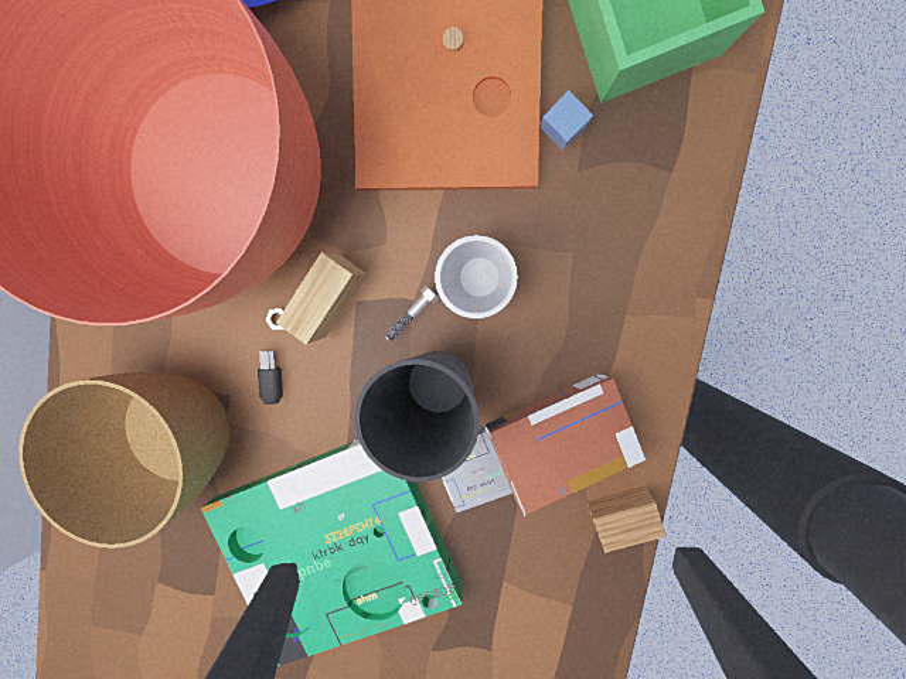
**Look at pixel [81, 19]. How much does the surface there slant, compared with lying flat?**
Approx. 79°.

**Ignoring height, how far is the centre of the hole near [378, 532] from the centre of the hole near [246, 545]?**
Approx. 11 centimeters.

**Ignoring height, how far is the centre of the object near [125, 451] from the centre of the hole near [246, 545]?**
Approx. 11 centimeters.

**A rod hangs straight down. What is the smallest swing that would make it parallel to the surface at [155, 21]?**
Approx. 16°.

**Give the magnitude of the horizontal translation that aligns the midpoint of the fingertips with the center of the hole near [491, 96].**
Approx. 20 centimeters.

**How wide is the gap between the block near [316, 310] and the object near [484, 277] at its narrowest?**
Approx. 6 centimeters.

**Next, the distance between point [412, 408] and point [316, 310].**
Approx. 10 centimeters.

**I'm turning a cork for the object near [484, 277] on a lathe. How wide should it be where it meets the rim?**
Approx. 5 centimeters.

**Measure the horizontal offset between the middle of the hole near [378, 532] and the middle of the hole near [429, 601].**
Approx. 7 centimeters.

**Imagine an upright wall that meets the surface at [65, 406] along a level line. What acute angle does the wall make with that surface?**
Approx. 4°.

